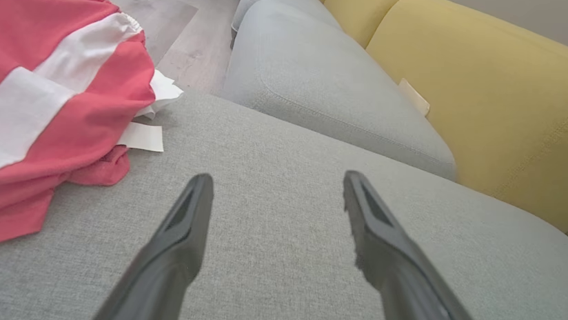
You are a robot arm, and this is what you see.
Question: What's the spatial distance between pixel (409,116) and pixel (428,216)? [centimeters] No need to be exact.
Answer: Roughly 53 cm in a straight line.

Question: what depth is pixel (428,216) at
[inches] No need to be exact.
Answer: That's 17 in.

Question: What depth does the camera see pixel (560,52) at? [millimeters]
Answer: Maybe 784 mm.

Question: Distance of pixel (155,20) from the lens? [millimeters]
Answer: 1715 mm from the camera.

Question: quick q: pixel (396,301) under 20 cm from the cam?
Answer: Yes.

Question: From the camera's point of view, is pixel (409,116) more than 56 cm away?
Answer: Yes.

